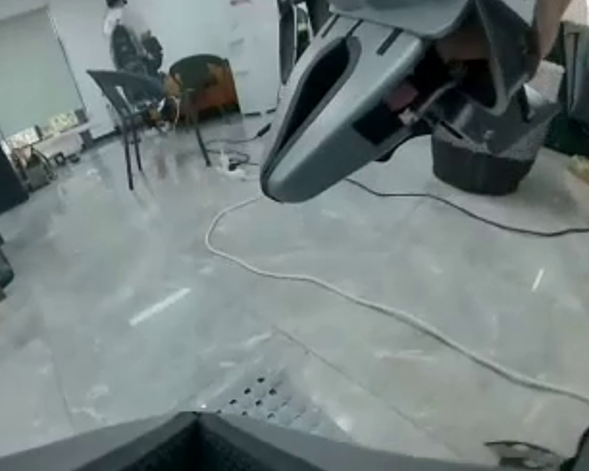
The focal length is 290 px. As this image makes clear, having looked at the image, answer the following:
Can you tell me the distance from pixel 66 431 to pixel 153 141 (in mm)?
2777

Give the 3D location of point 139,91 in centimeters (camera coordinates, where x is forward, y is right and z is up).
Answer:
(117.7, -67.3, 70.7)

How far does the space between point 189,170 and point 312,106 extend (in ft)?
4.81

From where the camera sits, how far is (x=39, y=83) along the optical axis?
3182 millimetres

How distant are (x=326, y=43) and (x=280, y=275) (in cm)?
54.0

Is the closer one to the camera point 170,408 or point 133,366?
point 170,408

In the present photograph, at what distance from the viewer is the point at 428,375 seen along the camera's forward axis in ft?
1.44

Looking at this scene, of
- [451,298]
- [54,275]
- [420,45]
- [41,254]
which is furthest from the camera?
[41,254]

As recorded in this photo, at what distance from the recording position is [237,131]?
222.0cm

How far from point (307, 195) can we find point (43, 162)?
303.8 cm

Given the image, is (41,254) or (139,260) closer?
(139,260)

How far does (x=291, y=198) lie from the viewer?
158 millimetres

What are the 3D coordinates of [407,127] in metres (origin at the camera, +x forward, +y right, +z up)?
(0.128, 0.050, 0.046)

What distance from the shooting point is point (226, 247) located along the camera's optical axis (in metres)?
0.78

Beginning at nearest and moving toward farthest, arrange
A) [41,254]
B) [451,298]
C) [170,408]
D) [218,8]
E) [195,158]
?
[170,408] < [451,298] < [41,254] < [195,158] < [218,8]

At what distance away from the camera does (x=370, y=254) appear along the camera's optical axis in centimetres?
71.3

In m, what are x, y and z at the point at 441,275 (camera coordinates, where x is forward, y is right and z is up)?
(0.636, 0.319, -0.079)

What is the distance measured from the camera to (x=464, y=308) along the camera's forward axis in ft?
1.82

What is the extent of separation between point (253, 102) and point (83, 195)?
1.96m

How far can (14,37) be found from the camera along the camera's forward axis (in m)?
2.67

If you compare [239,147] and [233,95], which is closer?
[239,147]

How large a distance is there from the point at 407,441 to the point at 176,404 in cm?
34.8

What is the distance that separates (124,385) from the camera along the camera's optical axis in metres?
0.41
